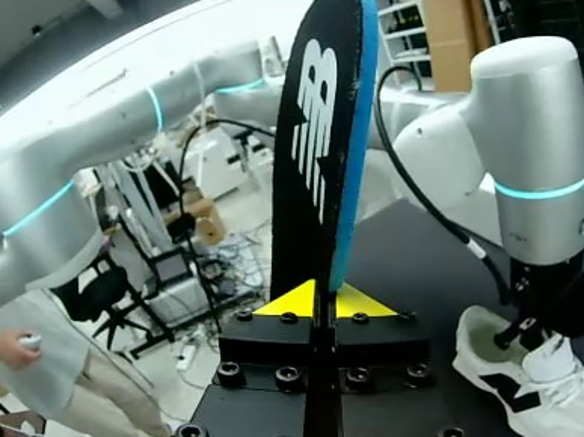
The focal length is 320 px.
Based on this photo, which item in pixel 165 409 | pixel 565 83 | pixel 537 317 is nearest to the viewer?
pixel 565 83

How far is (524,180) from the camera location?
0.659ft

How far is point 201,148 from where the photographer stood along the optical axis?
365.7 centimetres

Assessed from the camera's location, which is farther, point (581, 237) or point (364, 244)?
point (364, 244)

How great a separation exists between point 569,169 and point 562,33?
4.891 m

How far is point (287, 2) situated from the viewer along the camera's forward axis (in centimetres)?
417.0

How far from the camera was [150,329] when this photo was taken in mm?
2046

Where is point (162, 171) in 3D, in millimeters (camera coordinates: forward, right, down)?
(4095, -1785, -594)

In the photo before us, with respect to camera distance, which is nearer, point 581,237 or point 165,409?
point 581,237

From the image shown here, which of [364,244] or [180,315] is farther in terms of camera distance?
[180,315]

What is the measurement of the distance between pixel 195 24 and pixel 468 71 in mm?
3853

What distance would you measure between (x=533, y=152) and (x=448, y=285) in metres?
0.449

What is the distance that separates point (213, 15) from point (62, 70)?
2.596m

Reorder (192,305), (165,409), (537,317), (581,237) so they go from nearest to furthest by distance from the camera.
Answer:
(581,237)
(537,317)
(165,409)
(192,305)

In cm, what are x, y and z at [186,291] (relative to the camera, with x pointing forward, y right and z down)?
(187.8, -65.4, 46.5)

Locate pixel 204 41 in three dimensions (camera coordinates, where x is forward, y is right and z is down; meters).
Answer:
(4.130, -1.384, -2.578)

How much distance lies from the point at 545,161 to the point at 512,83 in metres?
0.065

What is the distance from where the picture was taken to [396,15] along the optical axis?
425.4 cm

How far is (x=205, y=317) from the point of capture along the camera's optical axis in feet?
6.545

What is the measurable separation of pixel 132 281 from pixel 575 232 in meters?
2.494

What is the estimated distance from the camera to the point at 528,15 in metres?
2.404

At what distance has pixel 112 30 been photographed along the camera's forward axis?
3.664 meters

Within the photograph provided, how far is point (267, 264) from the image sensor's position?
2.256 meters
